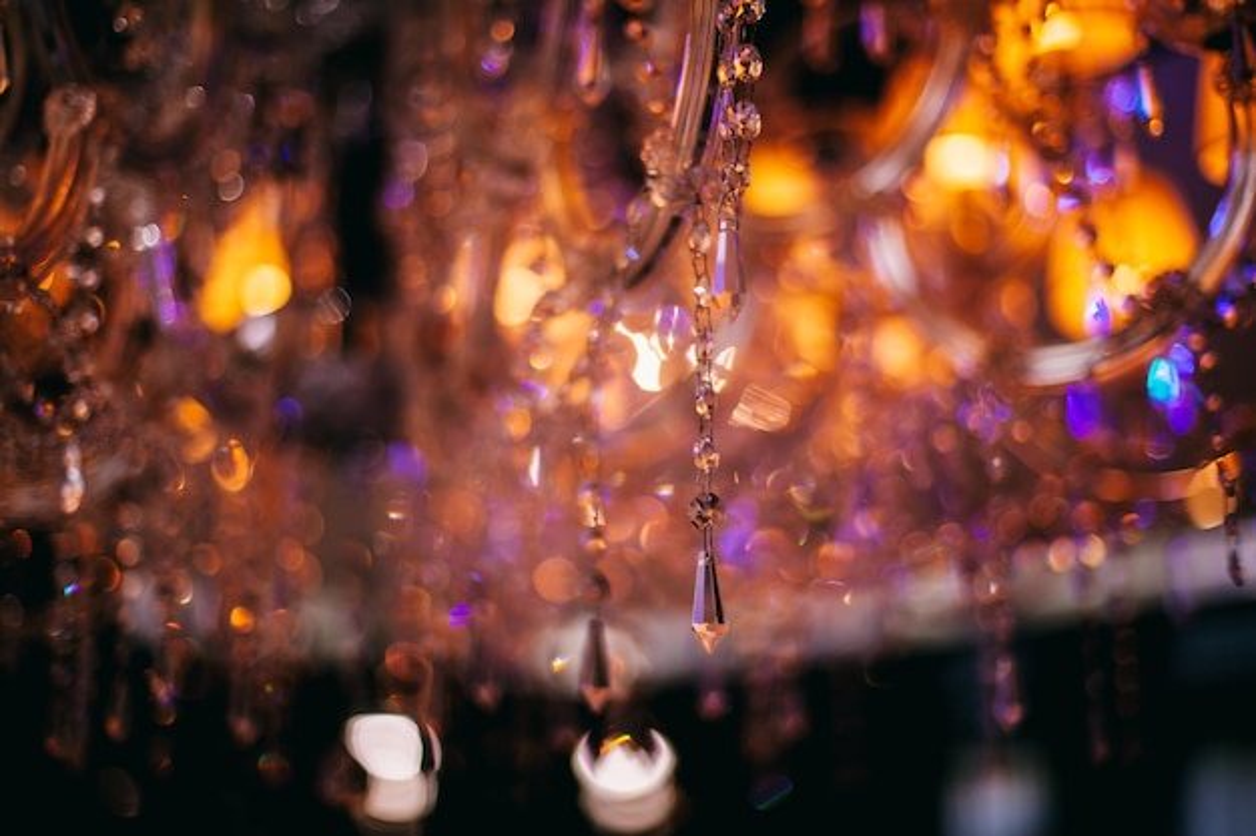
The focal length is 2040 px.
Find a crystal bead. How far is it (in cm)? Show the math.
Position in the image: (729, 271)
Edges: (727, 219), (729, 319)
Size in pixels = sqrt((729 - 727)**2 + (319 - 219)**2) = 100 px
True size ~ 4.1 cm
Distance from the camera = focal length * true size / size in pixels = 2040 * 4.1 / 100 = 83.6 cm
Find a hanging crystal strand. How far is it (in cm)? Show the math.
Position in the image: (705, 452)
Edges: (701, 219), (709, 652)
Size in pixels = sqrt((709 - 701)**2 + (652 - 219)**2) = 433 px
True size ~ 17.7 cm
Distance from the camera = focal length * true size / size in pixels = 2040 * 17.7 / 433 = 83.4 cm
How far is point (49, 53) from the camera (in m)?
0.952
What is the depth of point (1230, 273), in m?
0.966
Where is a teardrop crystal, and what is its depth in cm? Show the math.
Position in the image: (709, 604)
Edges: (705, 552), (711, 652)
Size in pixels = sqrt((711 - 705)**2 + (652 - 552)**2) = 100 px
True size ~ 4.0 cm
Distance from the camera = focal length * true size / size in pixels = 2040 * 4.0 / 100 = 81.6 cm
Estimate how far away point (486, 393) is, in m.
1.203
